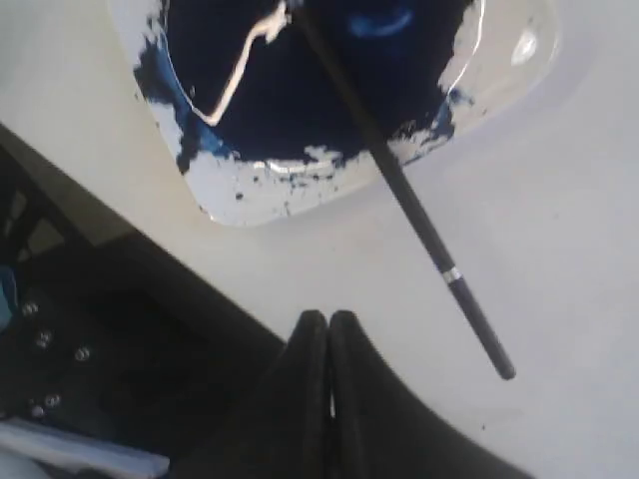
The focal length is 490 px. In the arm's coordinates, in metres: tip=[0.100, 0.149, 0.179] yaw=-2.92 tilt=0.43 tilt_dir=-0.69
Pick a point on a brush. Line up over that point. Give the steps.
Brush: pixel (419, 225)
Spot straight below the gripper: (396, 270)
Gap right in the picture ≈ 0.012 m
Gap up in the picture ≈ 0.028 m
Picture right, in the arm's axes = (cos(yaw), sin(yaw)) = (cos(-2.92), sin(-2.92)) = (-0.976, -0.220)
Picture up, in the arm's axes = (-sin(yaw), cos(yaw)) = (0.220, -0.976)
Move = gap right × picture right + gap up × picture up = 0.012 × (-0.976, -0.220) + 0.028 × (0.220, -0.976) = (-0.006, -0.030) m
New position = tip + move = (0.100, 0.149) + (-0.006, -0.030) = (0.094, 0.119) m
Distance to move = √((-0.006)² + (-0.030)²) = 0.031 m
Already lined up (within 0.02 m)? 0.031 ≥ 0.02, so no
